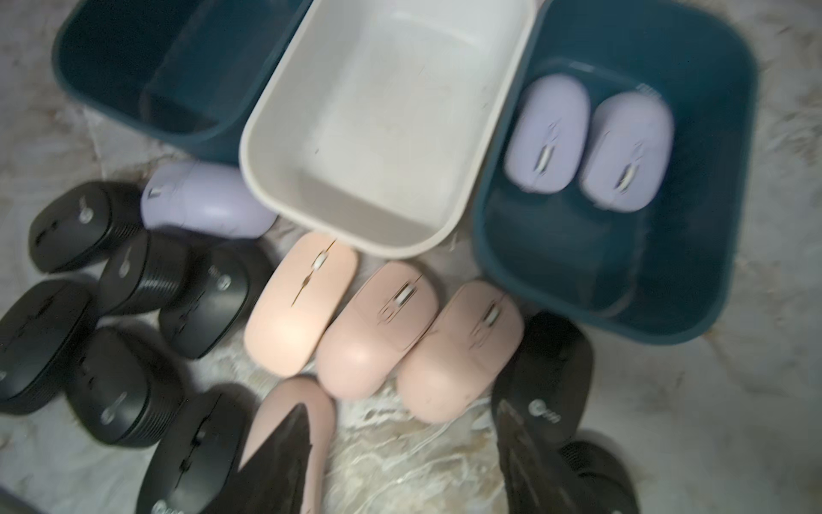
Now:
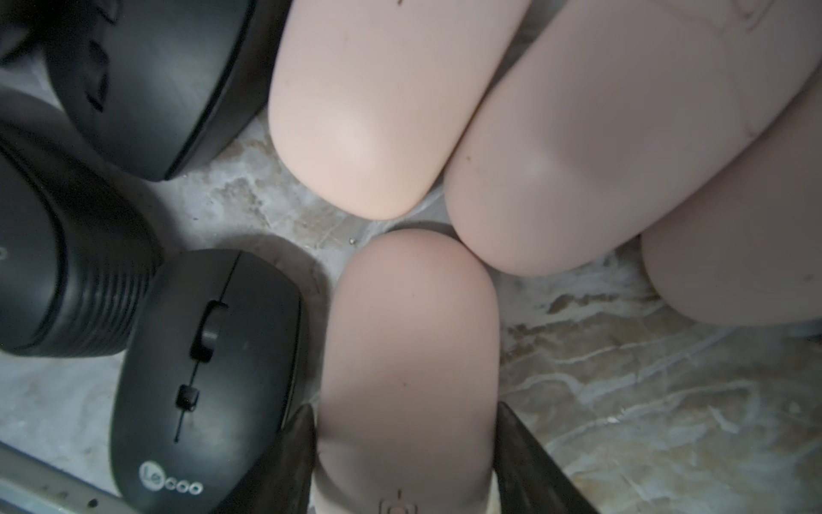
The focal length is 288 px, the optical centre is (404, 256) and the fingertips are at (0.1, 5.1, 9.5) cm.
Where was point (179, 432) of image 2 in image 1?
[178, 483]
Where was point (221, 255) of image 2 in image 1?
[212, 395]
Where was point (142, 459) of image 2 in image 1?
[157, 499]
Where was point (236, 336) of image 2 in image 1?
[213, 434]
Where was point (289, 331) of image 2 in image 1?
[238, 431]
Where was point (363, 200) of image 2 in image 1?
[279, 367]
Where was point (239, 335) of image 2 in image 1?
[214, 433]
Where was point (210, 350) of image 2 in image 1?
[200, 441]
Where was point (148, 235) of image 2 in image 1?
[180, 386]
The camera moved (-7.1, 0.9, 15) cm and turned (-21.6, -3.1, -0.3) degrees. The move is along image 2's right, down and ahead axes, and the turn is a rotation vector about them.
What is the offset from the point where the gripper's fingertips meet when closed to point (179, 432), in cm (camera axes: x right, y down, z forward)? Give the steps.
Same point in image 1: (178, 483)
Lens distortion: small, but non-square pixels can throw off triangulation
Depth by eye ≈ 8.8 cm
Right of the camera ≈ -6.9 cm
Down from the camera ≈ 5.0 cm
Offset = (right, down, depth) - fingertips = (-6.9, 5.0, 8.8) - (0.1, 5.1, 9.5) = (-7.0, -0.1, -0.7) cm
If I closed now, would that point be between the fingertips? no
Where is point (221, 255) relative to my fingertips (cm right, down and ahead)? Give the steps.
Same point in image 1: (212, 395)
Lens distortion: small, but non-square pixels can throw off triangulation
Depth by eye ≈ 9.6 cm
Right of the camera = (x - centre x) * depth / focal length = (221 - 404) * 9.6 / 288 = -6.1 cm
Down from the camera = (y - centre y) * depth / focal length = (255 - 256) * 9.6 / 288 = 0.0 cm
Offset = (right, down, depth) - fingertips = (-6.1, 0.0, 9.6) - (0.1, 5.1, 9.5) = (-6.2, -5.1, 0.1) cm
If I closed now, would that point be between the fingertips? no
